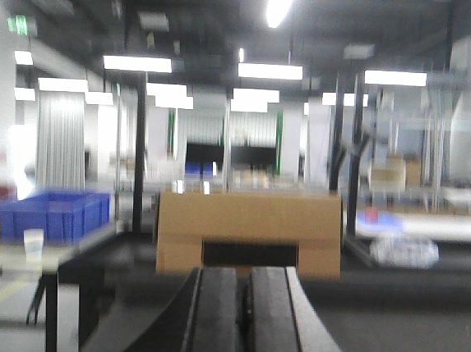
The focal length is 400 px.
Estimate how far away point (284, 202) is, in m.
1.011
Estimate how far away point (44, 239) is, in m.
1.613
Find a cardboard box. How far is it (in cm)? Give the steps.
Position in the image: (306, 221)
Edge pixels: (158, 231), (339, 237)
Span in pixels = √((339 − 158)² + (237 − 231)²) = 181 px
Real span ≈ 46.2 cm
Distance from the camera = focal length × real span ÷ span in pixels = 400 × 46.2 ÷ 181 = 102.1 cm
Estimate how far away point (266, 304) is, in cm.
8.7
